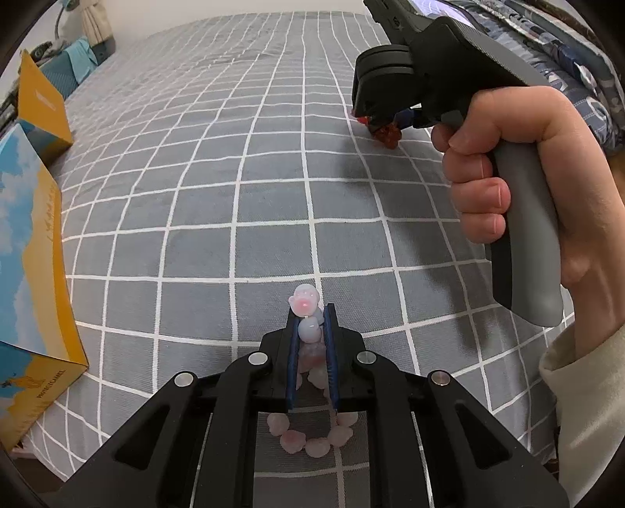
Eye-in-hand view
### Check whether the distance from the camera to the point at column 345, row 326 exceeds 7 inches. True or false?
false

### I'd like the distance from the camera to the grey checked bedspread @ column 234, row 195. [inches] Leave out the unit. Write "NOT_FOUND" for anything that's not in the picture.
6.3

### Which is more close to camera, the point at column 365, row 324 or the point at column 478, row 165?
point at column 478, row 165

